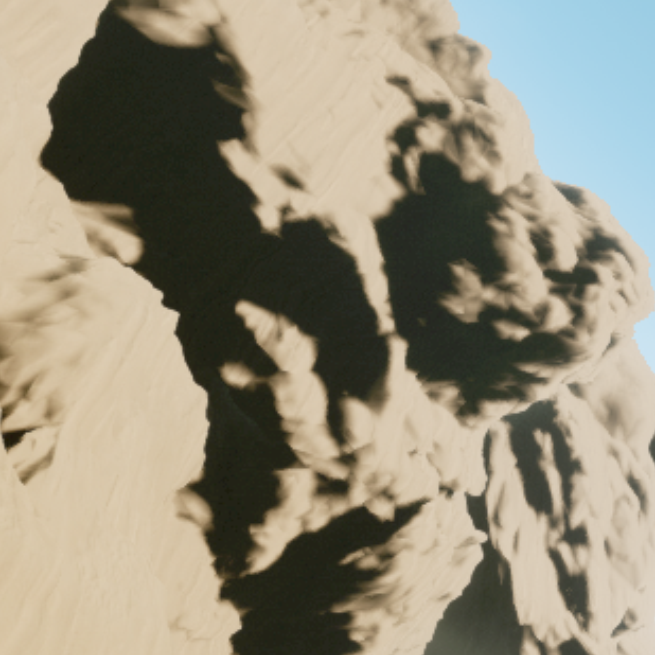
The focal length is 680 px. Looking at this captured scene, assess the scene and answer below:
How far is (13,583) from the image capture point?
1316 cm

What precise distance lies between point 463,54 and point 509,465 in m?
34.2

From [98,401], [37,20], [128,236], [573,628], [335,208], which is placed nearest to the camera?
[98,401]

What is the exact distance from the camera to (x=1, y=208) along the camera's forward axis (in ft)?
59.5

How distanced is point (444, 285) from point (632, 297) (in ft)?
46.3

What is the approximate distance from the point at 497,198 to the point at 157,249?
875 inches

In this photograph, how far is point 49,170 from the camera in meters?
33.5

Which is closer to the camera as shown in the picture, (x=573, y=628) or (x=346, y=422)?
(x=346, y=422)

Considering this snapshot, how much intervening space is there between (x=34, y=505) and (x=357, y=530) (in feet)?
73.2

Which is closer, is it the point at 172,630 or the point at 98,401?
the point at 98,401

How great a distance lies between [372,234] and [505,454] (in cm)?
2915

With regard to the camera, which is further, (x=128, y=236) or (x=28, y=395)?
(x=128, y=236)

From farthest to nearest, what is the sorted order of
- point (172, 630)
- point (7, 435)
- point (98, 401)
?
1. point (172, 630)
2. point (98, 401)
3. point (7, 435)

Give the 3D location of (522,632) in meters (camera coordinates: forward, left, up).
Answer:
(52.90, -14.75, -22.56)

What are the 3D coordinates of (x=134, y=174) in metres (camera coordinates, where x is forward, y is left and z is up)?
(35.21, 10.04, 8.14)

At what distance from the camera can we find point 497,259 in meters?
40.4

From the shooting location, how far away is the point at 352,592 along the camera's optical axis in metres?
37.9

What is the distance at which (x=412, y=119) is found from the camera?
4338 cm

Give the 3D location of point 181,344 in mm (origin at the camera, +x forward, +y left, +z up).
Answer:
(36156, 7620, -707)

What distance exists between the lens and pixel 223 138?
34956 millimetres

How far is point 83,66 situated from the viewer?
109ft

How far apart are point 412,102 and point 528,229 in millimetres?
11281

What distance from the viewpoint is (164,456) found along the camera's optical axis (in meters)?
30.0
